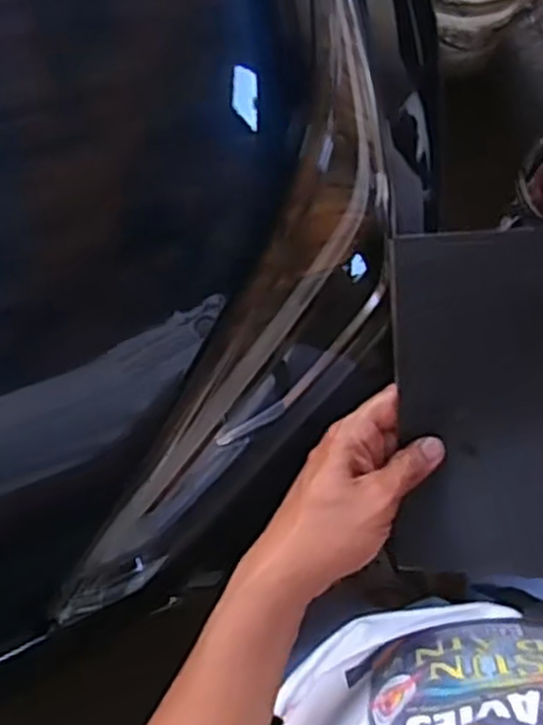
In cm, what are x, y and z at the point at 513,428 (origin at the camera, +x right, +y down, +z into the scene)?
(15.9, 4.2, 49.3)

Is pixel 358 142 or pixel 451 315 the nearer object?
pixel 451 315

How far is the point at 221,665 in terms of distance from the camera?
1.436ft

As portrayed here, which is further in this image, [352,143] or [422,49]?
[422,49]

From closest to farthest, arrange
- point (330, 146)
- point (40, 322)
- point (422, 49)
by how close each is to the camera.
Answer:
1. point (330, 146)
2. point (422, 49)
3. point (40, 322)

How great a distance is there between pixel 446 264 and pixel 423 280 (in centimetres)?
1.8

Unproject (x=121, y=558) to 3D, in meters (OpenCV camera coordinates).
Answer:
(-0.114, 0.148, 0.613)

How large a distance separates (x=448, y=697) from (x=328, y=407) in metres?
0.292

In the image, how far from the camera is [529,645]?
46.8 cm

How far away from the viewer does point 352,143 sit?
573 millimetres

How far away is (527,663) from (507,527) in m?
0.086

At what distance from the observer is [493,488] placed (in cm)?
50.1

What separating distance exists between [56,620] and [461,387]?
0.356m

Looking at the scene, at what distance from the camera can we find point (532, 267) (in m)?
0.461

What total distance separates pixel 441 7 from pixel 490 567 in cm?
112.9

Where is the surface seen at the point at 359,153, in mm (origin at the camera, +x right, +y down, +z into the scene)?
(71, -166, 576)

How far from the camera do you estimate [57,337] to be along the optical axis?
0.938 meters

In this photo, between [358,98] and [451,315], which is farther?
[358,98]

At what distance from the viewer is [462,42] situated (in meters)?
1.331

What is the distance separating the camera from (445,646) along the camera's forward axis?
1.583 ft

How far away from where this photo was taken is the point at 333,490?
464 mm

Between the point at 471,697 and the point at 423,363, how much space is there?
192 mm

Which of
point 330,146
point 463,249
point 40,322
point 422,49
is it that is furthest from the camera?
point 40,322
